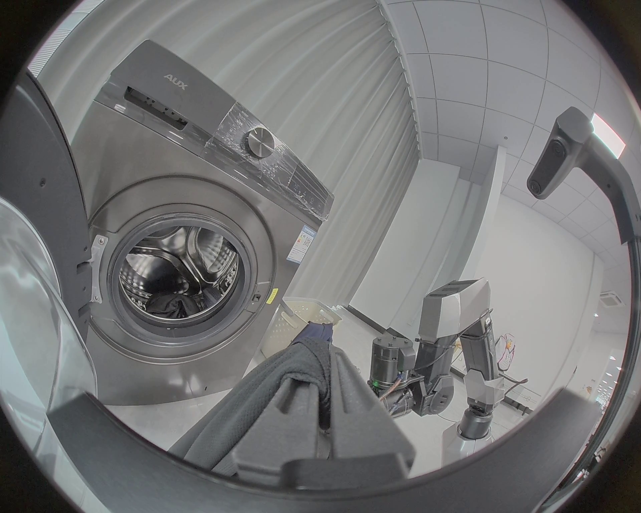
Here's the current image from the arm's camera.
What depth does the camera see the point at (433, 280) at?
Approximately 2.26m
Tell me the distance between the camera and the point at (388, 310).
Approximately 2.38m
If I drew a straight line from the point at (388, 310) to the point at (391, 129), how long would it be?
Approximately 2.34m
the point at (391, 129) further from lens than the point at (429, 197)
No
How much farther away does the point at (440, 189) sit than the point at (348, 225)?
Approximately 0.64m
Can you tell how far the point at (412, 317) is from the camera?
Approximately 2.30m
